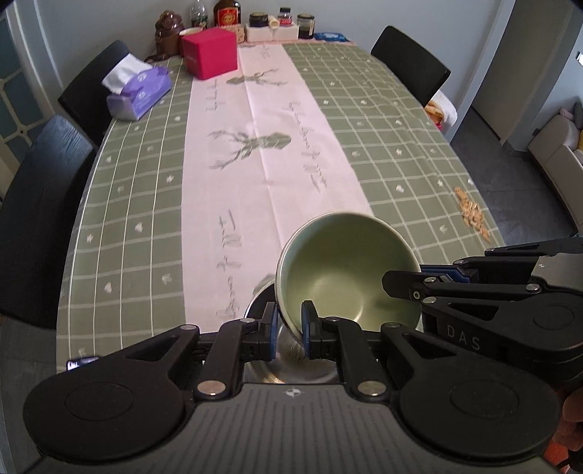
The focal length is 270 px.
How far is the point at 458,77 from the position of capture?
1.110m

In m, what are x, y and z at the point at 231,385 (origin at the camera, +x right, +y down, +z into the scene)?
(-0.015, 0.037, 0.061)

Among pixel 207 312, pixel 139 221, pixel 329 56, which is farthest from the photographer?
pixel 329 56

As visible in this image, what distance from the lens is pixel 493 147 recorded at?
5.994 feet

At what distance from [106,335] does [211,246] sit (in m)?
0.201

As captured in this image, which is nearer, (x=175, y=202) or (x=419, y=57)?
(x=175, y=202)

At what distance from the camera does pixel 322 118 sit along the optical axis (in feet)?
1.782

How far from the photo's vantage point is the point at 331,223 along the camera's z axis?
0.183m

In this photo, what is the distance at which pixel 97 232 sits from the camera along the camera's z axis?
1.219ft

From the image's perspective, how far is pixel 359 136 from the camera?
521mm

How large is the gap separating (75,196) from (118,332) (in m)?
0.320

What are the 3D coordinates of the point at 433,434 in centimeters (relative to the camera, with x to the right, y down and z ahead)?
(2.9, 3.9, 3.9)

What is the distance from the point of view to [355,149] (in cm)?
49.9

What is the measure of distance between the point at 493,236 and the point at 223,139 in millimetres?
554

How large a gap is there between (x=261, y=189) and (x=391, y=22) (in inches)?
41.67

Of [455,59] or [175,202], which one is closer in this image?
[175,202]

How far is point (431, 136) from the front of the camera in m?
0.552

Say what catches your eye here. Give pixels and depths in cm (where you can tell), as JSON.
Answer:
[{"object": "red box", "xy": [210, 53], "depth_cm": 56.7}, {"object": "pale green bowl", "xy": [346, 269], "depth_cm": 19.9}, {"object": "shiny metal bowl", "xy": [287, 360]}, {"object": "purple tissue box", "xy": [139, 92], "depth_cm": 49.0}]
